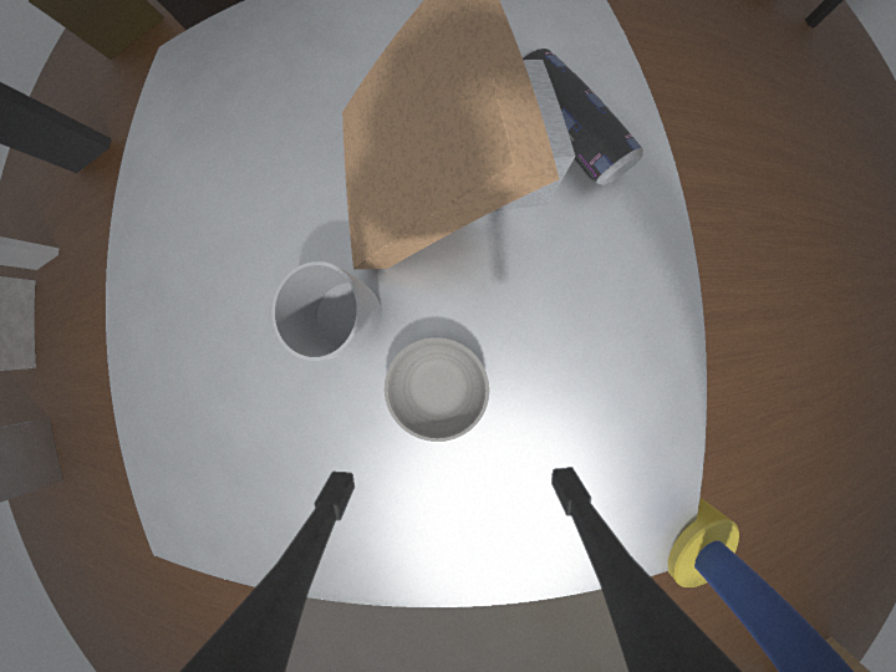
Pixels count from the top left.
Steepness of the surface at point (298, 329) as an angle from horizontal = 88°
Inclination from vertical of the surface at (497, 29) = 51°
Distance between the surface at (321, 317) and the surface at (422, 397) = 11 cm
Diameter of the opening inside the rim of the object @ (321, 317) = 6 cm
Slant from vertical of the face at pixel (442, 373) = 90°
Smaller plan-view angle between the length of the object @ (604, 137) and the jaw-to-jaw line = 57°
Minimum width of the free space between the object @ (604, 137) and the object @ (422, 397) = 18 cm
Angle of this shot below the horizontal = 86°
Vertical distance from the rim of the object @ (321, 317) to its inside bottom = 7 cm
